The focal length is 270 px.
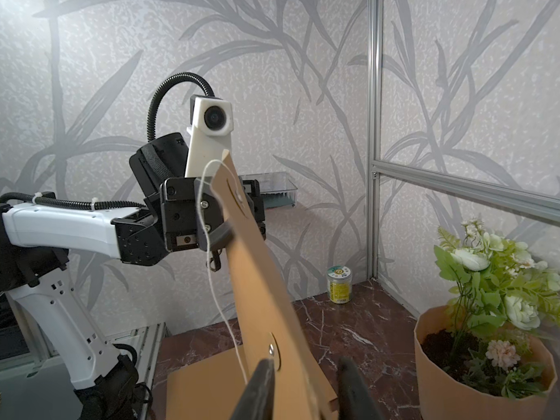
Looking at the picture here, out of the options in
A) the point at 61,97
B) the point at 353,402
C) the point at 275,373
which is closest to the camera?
the point at 353,402

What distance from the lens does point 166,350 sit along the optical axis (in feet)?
2.517

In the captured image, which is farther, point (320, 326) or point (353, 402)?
point (320, 326)

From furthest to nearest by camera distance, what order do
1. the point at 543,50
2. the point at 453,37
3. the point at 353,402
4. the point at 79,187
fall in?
the point at 79,187 → the point at 453,37 → the point at 543,50 → the point at 353,402

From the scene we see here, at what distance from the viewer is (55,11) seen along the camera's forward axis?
0.643 meters

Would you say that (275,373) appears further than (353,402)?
Yes

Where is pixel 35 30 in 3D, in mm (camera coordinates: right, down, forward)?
(-522, -360, 644)

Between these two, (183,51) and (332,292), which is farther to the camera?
(332,292)

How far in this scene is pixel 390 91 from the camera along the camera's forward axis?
79.1 cm

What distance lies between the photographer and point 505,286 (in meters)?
0.386

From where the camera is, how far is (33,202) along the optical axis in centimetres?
43.6

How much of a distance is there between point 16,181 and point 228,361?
25.38 inches

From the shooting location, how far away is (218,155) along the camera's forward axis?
28.9 cm

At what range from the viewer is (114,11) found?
664 mm

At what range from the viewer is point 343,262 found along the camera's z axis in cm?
98.9

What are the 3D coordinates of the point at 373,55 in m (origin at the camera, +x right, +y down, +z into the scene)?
(0.285, -0.435, 0.809)

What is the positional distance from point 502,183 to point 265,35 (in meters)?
0.662

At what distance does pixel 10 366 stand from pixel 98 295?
0.257 metres

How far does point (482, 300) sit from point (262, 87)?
694mm

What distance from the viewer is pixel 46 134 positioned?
696 millimetres

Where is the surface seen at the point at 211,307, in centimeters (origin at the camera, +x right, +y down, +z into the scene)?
(-21.6, 29.6, 90.5)

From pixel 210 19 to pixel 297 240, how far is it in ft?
2.061

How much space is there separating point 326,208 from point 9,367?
96.2cm
